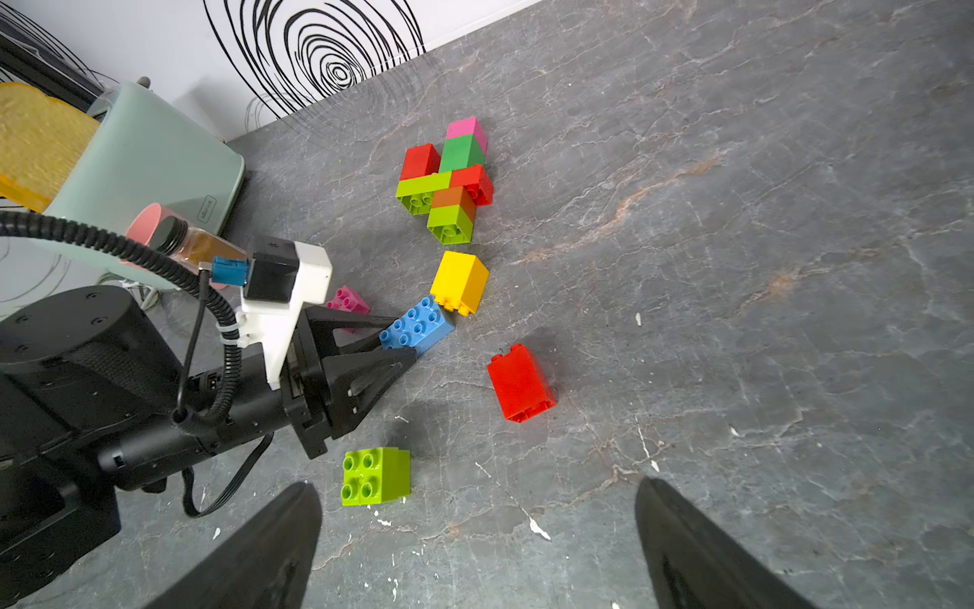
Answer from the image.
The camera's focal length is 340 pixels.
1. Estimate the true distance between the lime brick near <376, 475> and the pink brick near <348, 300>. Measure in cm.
Close to 17.5 cm.
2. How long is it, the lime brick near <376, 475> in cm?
That's around 4.7 cm.
